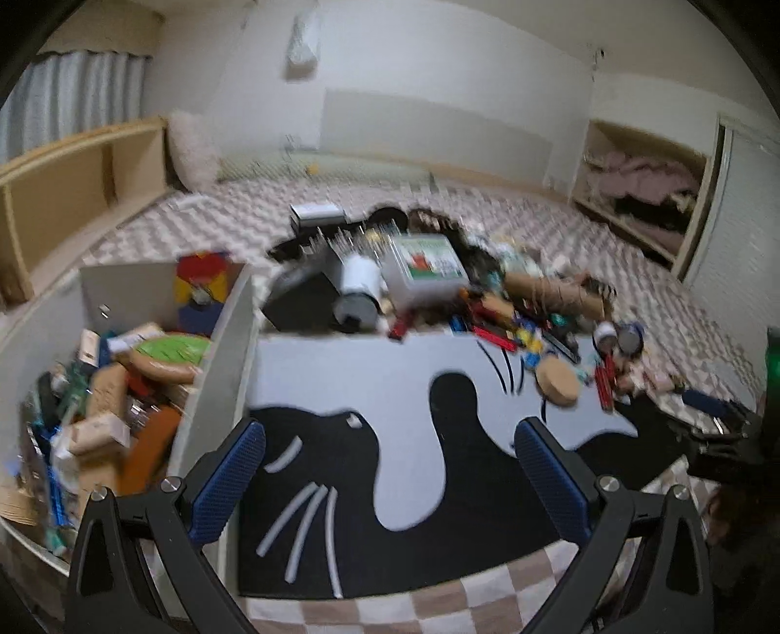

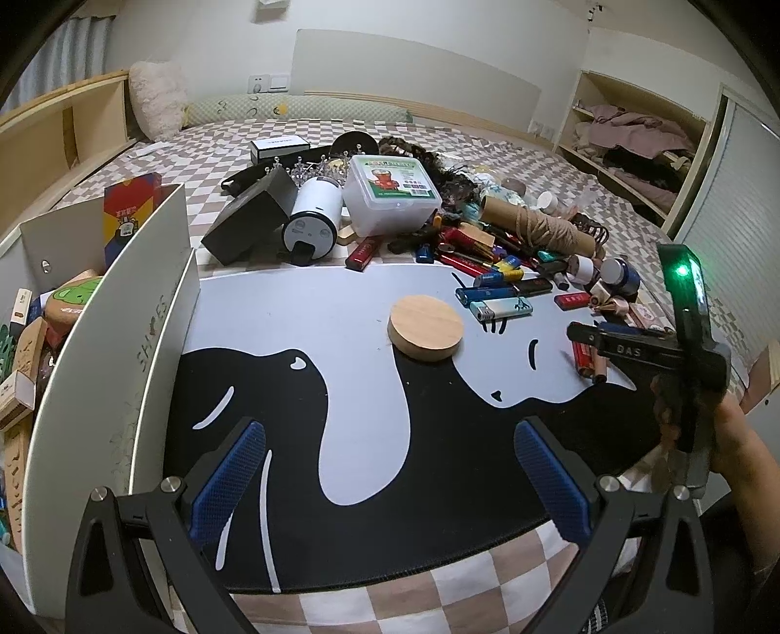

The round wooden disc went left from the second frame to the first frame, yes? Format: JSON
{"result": "no"}
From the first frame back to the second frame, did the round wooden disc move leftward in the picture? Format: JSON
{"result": "yes"}
